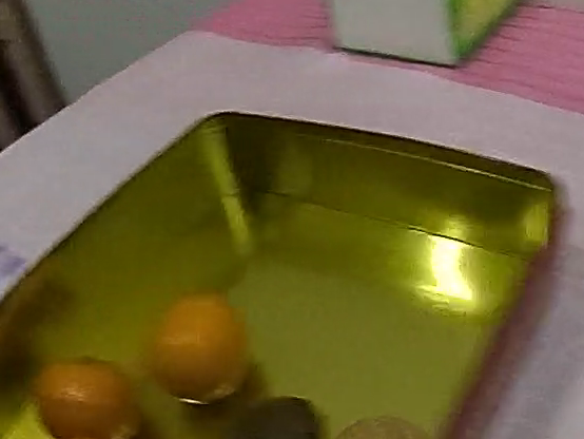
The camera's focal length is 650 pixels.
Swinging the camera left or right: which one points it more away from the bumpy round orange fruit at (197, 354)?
Right
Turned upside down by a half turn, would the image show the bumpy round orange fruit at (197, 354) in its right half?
Yes
